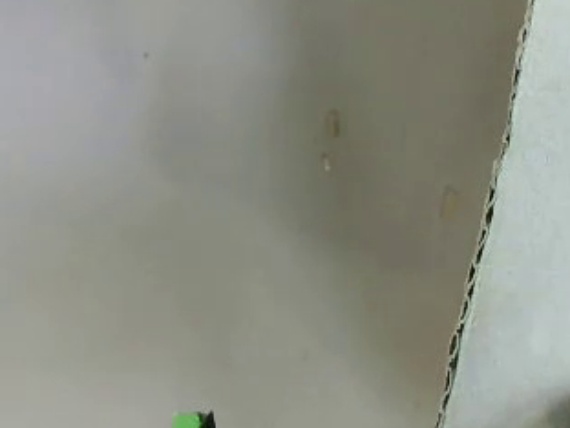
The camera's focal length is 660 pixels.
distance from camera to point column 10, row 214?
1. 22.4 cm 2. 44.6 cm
1

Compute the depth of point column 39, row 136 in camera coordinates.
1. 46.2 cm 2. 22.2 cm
2

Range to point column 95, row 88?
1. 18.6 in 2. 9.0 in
2

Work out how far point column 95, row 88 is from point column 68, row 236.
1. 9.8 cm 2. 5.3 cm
2

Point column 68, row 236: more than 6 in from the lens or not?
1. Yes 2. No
1

